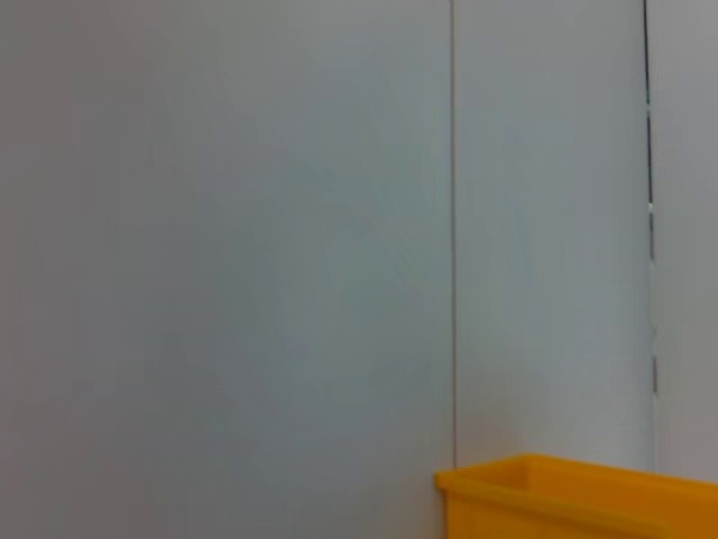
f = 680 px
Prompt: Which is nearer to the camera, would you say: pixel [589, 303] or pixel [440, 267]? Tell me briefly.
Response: Of pixel [589, 303] and pixel [440, 267], nearest the camera position is pixel [440, 267].

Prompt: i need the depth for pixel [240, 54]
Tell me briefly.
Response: From the viewpoint of this photo, pixel [240, 54] is 0.437 m away.

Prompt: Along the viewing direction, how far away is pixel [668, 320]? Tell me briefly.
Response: Pixel [668, 320] sits 0.847 m from the camera.

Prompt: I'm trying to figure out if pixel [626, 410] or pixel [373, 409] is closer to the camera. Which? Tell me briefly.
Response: Of pixel [626, 410] and pixel [373, 409], the camera is closer to pixel [373, 409].

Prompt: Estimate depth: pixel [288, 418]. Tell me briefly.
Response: From the viewpoint of this photo, pixel [288, 418] is 0.454 m away.

